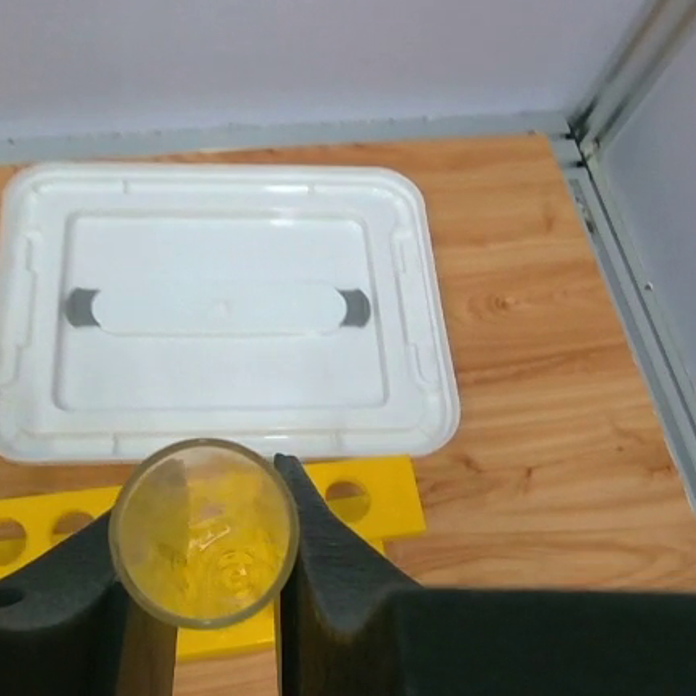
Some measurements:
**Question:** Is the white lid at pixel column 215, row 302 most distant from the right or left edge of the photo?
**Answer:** Right.

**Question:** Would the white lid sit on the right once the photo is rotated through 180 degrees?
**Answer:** Yes.

